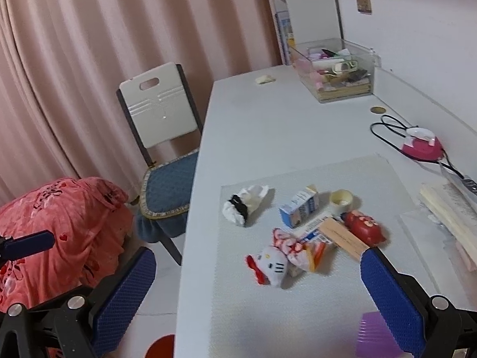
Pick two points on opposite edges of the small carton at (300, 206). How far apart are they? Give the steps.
Physical size ≈ 7.1 cm
Opposite edges: (283, 221), (318, 193)
Size in the image = √((318 - 283)² + (221 - 193)²) = 45 px
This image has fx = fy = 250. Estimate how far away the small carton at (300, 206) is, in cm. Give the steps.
Distance from the camera = focal length × physical size / size in the image = 250 × 7.1 / 45 = 39.4 cm
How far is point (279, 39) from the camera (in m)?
1.06
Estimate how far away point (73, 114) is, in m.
1.20
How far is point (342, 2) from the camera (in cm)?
68.9
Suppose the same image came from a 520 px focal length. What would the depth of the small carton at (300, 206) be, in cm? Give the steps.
Distance from the camera = focal length × physical size / size in the image = 520 × 7.1 / 45 = 82.0 cm
